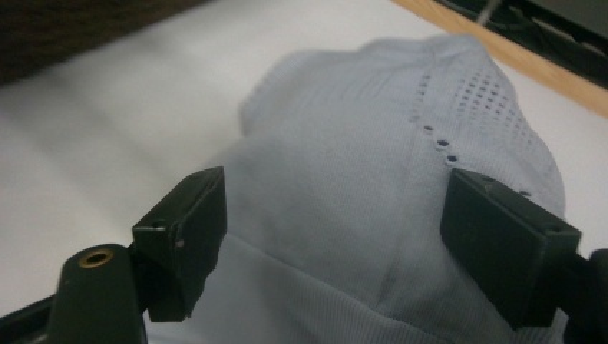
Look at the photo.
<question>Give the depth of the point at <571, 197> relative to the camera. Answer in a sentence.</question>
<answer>The point at <571, 197> sits 24.3 centimeters from the camera.</answer>
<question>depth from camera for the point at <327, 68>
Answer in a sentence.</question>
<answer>The estimated depth of the point at <327, 68> from the camera is 12.5 centimeters.</answer>
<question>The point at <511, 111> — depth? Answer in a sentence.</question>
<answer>The distance between the lens and the point at <511, 111> is 10.2 centimeters.</answer>
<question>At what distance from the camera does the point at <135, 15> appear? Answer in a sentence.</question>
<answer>The camera is separated from the point at <135, 15> by 25.2 centimeters.</answer>
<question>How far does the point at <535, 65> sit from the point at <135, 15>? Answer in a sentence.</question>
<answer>The straight-line distance between the point at <135, 15> and the point at <535, 65> is 43.9 centimeters.</answer>
